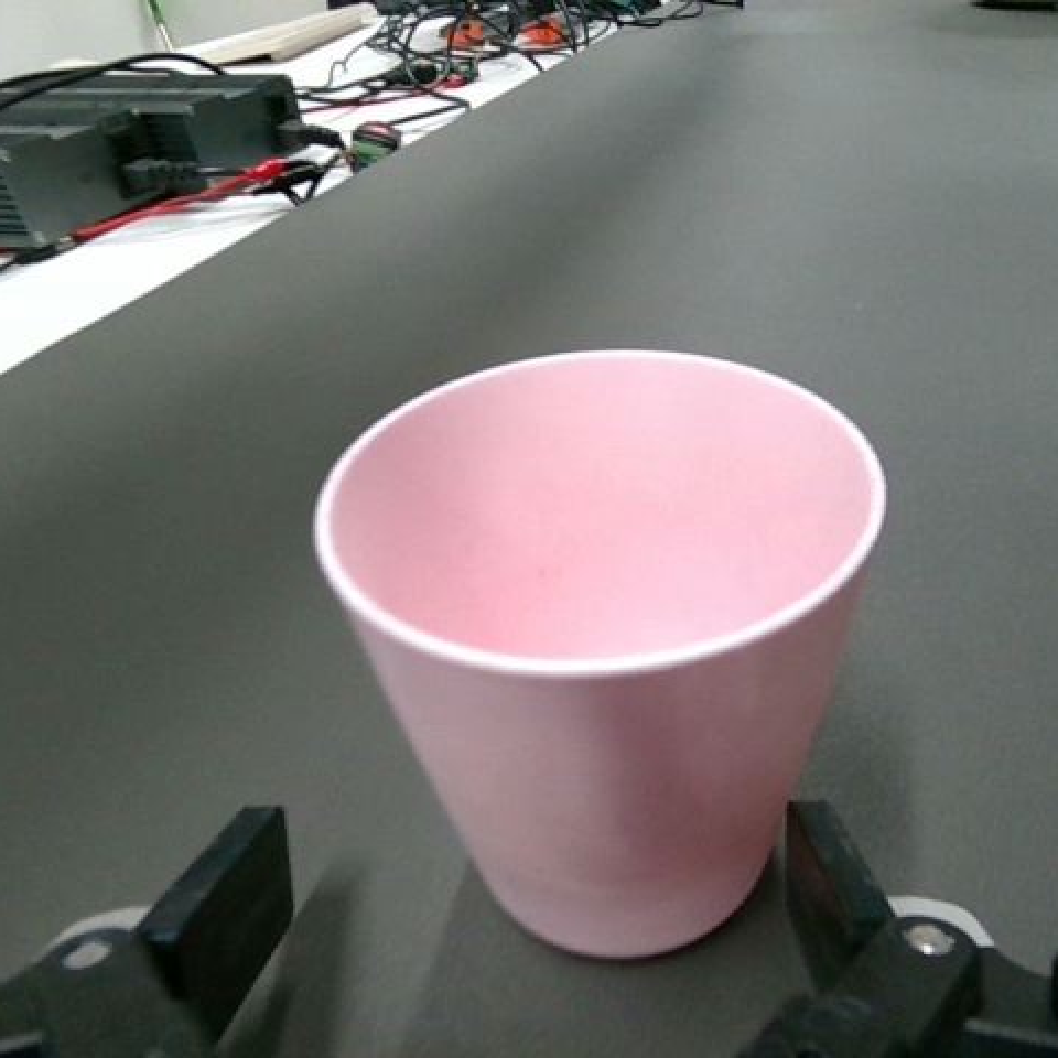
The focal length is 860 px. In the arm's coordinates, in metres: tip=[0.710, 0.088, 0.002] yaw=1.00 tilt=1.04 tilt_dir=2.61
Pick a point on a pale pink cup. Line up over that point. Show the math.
Pale pink cup: pixel (596, 556)
Going straight down, the gripper lands at: (541, 861)
Error right in the image ≈ 0.015 m
Error up in the image ≈ 0.024 m
Image right, in the arm's axes = (cos(yaw), sin(yaw)) = (cos(1.00), sin(1.00)) = (0.540, 0.841)
Image up, in the arm's axes = (-sin(yaw), cos(yaw)) = (-0.841, 0.540)
Move = error right * image right + error up * image up = 0.015 * (0.540, 0.841) + 0.024 * (-0.841, 0.540) = (-0.012, 0.026) m
Target = tip + move = (0.710, 0.088) + (-0.012, 0.026) = (0.698, 0.114) m
Distance to move = sqrt((-0.012)^2 + 0.026^2) = 0.029 m
Lined up to begin with (within 0.02 m)? 0.029 >= 0.02, so no
